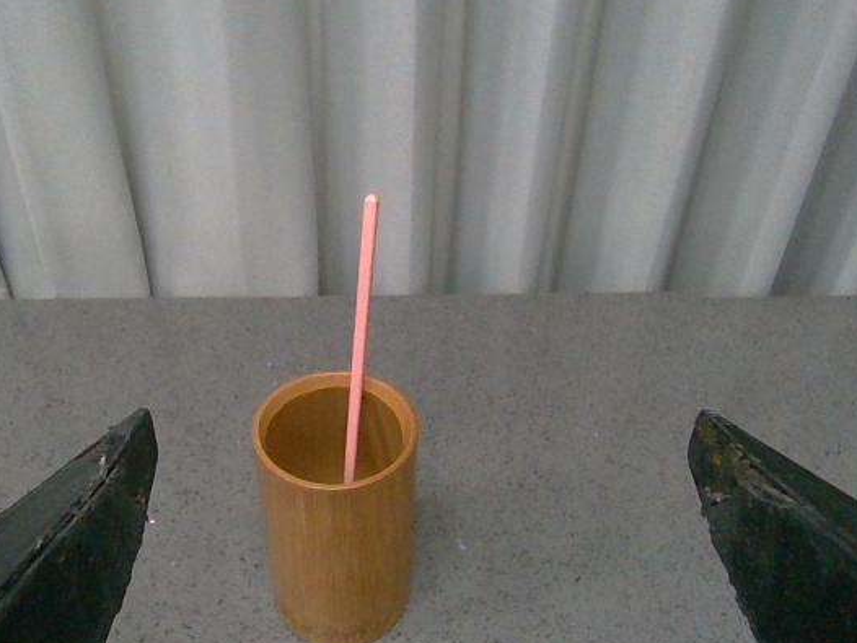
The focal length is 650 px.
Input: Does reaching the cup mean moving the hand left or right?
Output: left
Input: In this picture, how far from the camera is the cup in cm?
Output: 29.9 centimeters
